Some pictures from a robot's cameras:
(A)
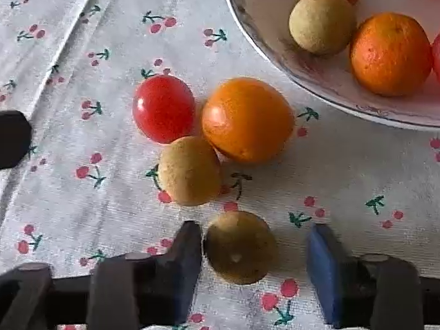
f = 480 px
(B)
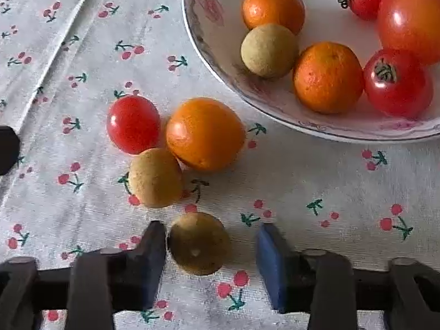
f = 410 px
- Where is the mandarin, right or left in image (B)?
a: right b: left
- a
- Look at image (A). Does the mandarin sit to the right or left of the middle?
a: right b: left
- a
